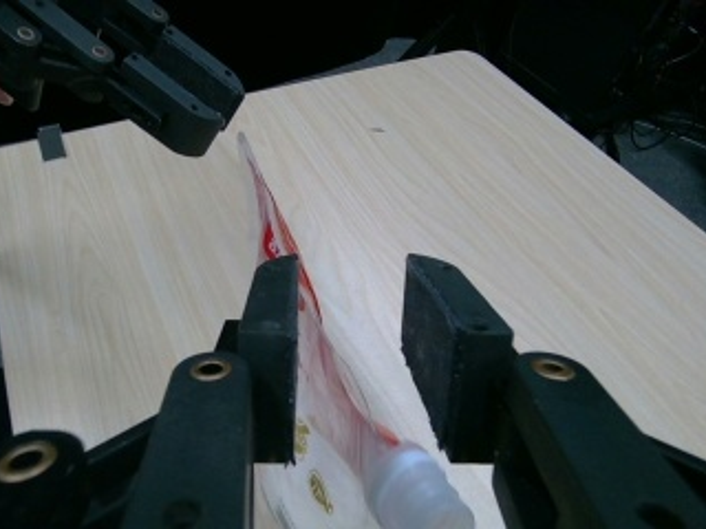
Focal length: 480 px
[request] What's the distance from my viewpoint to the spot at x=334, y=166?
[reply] 18.3 in.
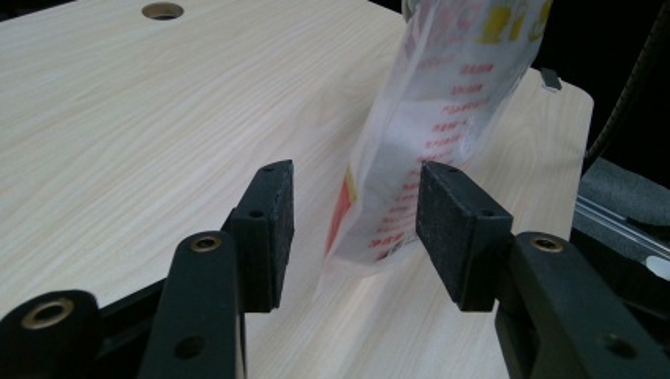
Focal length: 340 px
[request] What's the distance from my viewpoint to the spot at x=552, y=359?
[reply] 2.1 in.
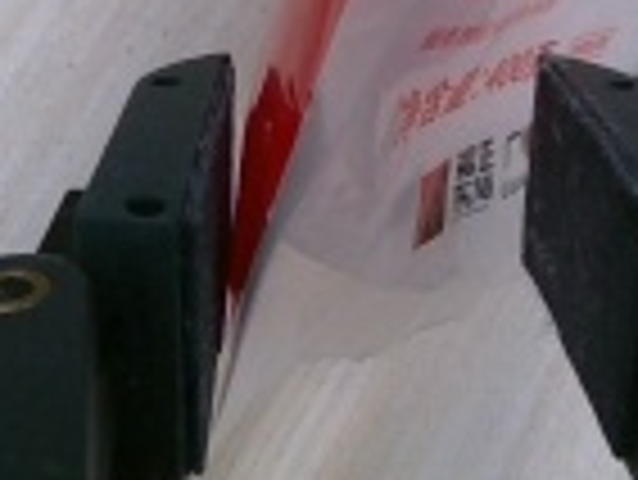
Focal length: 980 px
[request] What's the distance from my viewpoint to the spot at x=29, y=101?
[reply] 7.1 in.
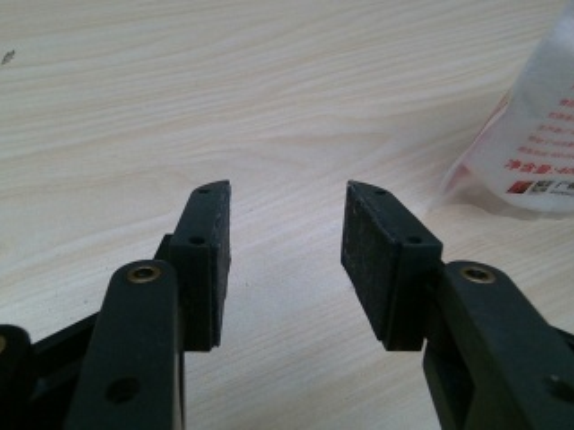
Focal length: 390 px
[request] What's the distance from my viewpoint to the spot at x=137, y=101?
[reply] 8.4 in.
